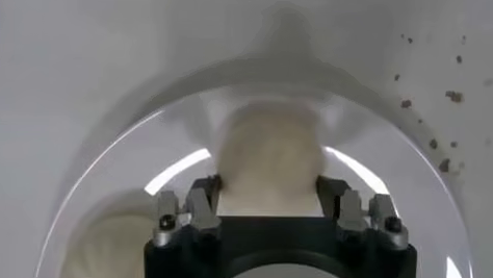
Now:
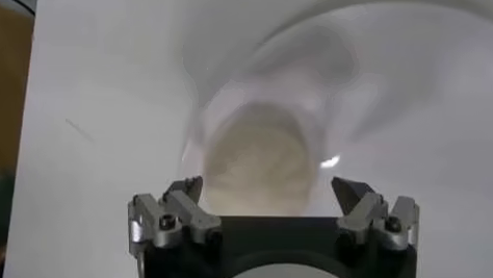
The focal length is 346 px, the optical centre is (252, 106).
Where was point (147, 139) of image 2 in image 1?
[5, 232]
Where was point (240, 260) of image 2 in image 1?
on the gripper
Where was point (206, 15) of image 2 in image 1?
[65, 91]
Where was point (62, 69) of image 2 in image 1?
out of view
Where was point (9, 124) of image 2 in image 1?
out of view
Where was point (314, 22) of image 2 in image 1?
[175, 103]
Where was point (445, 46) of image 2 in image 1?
[311, 118]
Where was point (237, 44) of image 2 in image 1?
[102, 122]
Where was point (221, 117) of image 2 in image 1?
[82, 209]
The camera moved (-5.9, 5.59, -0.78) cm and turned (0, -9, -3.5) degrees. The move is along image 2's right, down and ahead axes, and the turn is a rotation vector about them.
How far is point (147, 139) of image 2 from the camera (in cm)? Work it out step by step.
Match in image 1: (5, 232)
Lens distortion: small
Without the rotation = (5, 232) rotated by (0, 9, 3.5) degrees = (73, 208)
Parallax in x = 73 - 147 = -74 px
Pixels from centre = 73 - 252 = -179 px
Depth = (focal length × move right - pixels from centre × move ahead) / parallax = (346 × (-5.9) - (-179) × (-0.78)) / (-74) = (-2041.4 - 139.62) / (-74) = -2181.02 / (-74) = 29.5 cm
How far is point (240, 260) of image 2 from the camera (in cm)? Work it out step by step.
Match in image 1: it moves with the camera, so can't triangulate
Depth ≈ 13.6 cm
